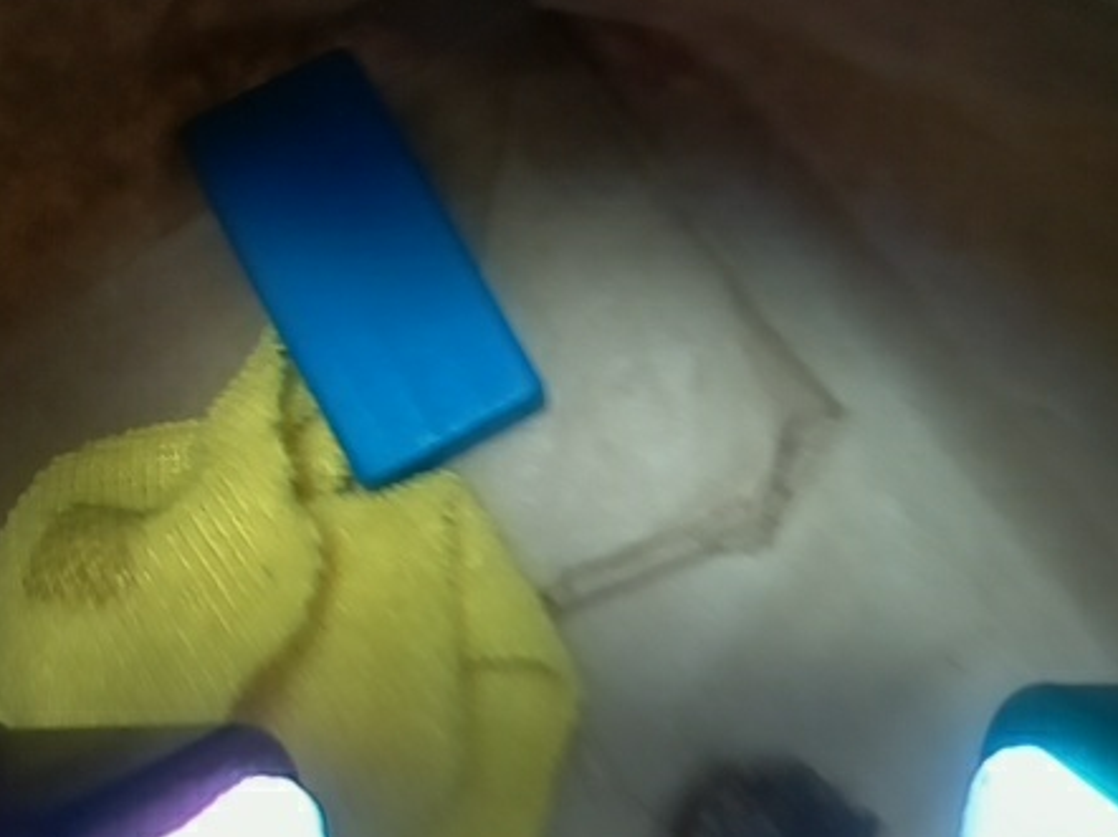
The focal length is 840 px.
How wide is the blue block, so I know how far to open the claw? It's about 0.029 metres across.
Give me the range from the camera to the yellow cloth. About 0.099 metres.
Where along the depth axis is the blue block, counting from the camera? I'd estimate 0.119 metres.
